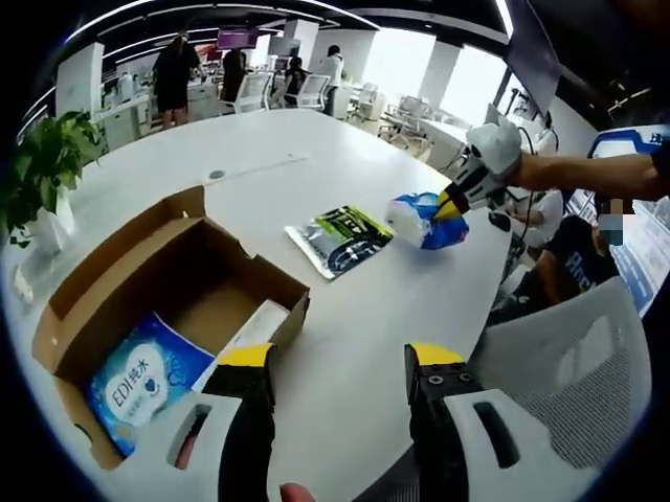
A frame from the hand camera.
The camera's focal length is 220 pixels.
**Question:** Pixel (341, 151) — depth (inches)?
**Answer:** 25.8

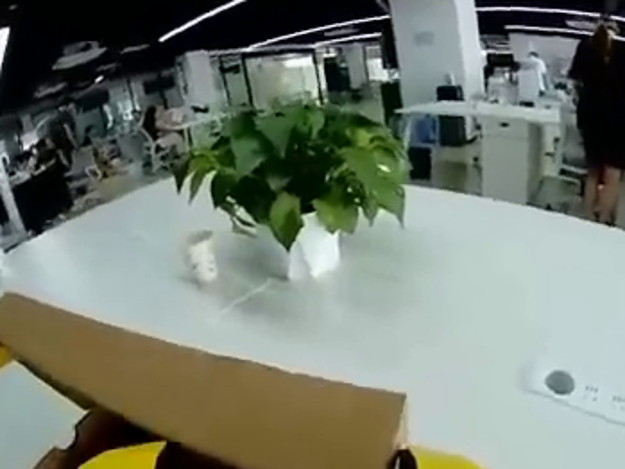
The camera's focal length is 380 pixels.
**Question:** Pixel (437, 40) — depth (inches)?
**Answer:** 186.8

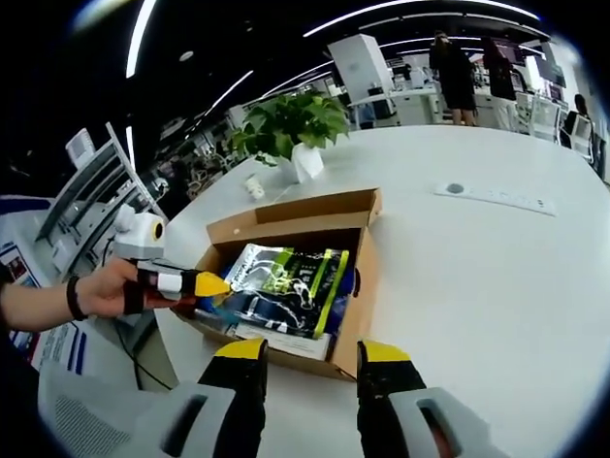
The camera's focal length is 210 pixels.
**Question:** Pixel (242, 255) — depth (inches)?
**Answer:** 11.7

